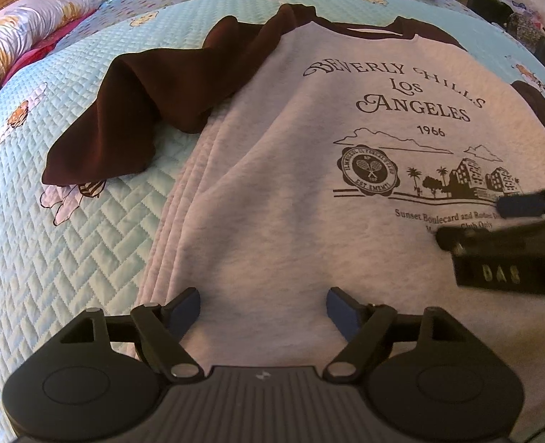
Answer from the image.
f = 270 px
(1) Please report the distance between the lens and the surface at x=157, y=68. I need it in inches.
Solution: 7 inches.
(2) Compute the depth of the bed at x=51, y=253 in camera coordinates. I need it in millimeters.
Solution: 170 millimeters.
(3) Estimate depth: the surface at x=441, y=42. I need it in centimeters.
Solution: 27 centimeters.
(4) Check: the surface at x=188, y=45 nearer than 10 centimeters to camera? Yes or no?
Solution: No.
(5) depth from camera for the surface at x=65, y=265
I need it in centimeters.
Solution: 16 centimeters.
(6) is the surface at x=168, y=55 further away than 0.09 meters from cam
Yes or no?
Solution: Yes.
